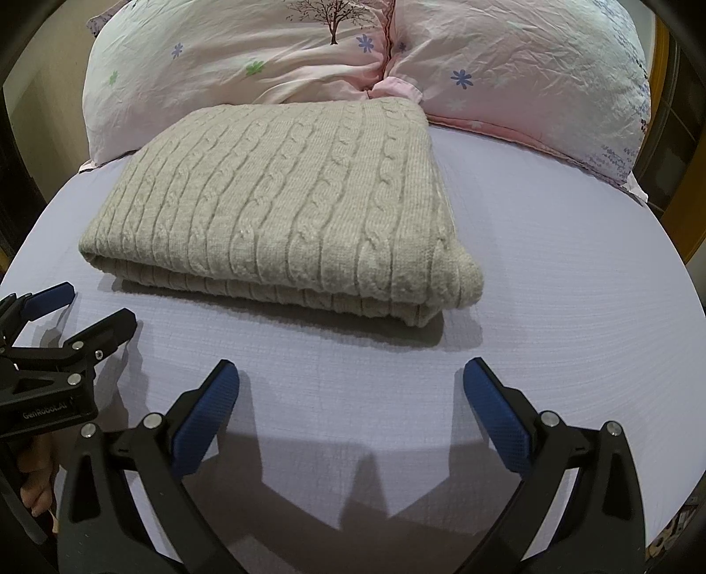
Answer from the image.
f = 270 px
Note to self: check how much farther the surface at <263, 108> is from the camera than the surface at <477, 315>.

33 mm

whats closer to the camera the lilac sheet @ <552, 287> or the surface at <304, 245>

the surface at <304, 245>

Let me know the depth of the surface at <525, 253>.

159 mm

